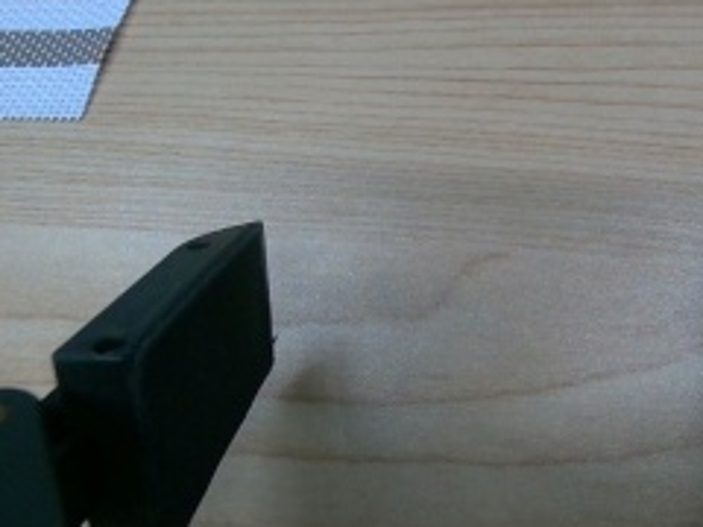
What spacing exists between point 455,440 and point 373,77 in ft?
0.26

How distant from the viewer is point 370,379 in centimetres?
10.8

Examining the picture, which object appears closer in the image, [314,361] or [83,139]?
[314,361]

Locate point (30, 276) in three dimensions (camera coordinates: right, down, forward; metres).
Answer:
(-0.059, 0.002, 0.130)

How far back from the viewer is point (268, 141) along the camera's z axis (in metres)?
0.13

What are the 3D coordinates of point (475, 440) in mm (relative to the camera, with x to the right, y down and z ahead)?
(20, 28, 100)

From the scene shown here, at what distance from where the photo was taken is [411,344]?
109 mm

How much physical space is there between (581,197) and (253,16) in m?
0.09

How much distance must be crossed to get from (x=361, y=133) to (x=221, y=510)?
73 millimetres

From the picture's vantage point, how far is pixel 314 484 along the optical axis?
0.10m

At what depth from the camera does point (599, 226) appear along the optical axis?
0.364 ft

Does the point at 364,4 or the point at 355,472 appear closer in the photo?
the point at 355,472

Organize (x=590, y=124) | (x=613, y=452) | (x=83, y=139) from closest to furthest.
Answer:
(x=613, y=452), (x=590, y=124), (x=83, y=139)

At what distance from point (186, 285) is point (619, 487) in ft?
0.23

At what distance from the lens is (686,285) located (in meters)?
0.10

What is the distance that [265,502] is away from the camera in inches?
4.05

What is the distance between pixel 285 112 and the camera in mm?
137

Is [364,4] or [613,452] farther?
[364,4]

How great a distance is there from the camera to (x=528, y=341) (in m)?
0.10

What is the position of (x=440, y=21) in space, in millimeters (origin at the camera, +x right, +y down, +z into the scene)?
(20, -55, 140)

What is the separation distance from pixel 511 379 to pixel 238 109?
0.08 m

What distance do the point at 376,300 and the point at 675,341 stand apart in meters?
0.05

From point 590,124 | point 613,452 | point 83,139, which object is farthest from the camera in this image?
point 83,139
